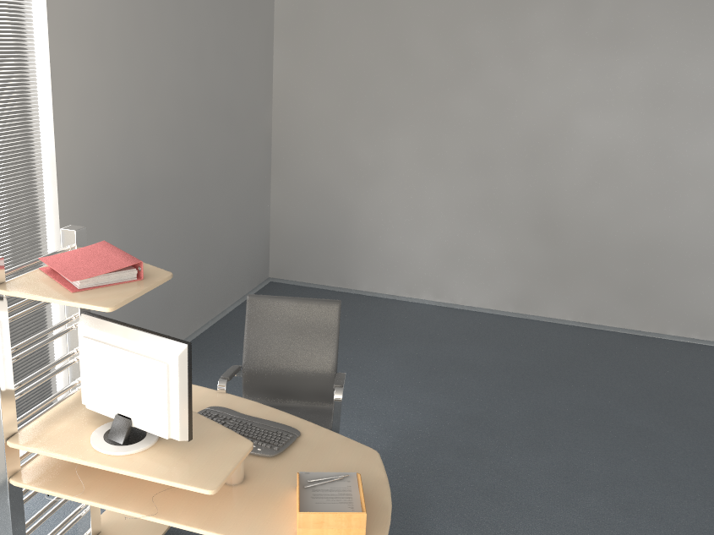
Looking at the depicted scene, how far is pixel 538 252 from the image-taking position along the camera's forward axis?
21.5 feet

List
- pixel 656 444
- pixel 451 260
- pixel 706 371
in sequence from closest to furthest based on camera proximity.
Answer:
pixel 656 444 → pixel 706 371 → pixel 451 260

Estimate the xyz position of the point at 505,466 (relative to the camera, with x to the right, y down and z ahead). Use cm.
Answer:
(86, 114, 439)

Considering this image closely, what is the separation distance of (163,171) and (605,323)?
394 centimetres

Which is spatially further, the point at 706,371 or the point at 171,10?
the point at 706,371

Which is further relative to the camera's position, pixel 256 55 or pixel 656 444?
pixel 256 55

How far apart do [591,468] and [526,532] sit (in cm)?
80

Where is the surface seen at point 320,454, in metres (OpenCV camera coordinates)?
(-0.15, 0.75, 3.02)

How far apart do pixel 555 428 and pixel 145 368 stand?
3074 mm

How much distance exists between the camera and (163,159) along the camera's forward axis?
5.13 meters

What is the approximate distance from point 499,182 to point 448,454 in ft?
9.22

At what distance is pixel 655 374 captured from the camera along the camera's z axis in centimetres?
572

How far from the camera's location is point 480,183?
21.4ft

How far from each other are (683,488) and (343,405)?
2.06 meters

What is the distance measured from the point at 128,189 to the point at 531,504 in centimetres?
305

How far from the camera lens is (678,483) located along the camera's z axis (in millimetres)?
4314

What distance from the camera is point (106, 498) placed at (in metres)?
2.66

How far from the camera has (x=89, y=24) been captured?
13.6ft

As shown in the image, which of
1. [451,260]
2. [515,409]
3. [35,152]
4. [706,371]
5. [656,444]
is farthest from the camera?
[451,260]

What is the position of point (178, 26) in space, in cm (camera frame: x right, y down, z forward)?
(-123, -166, 509)

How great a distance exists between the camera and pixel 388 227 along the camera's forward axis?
6882 mm

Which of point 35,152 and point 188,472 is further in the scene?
point 35,152

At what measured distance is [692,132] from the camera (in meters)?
5.96
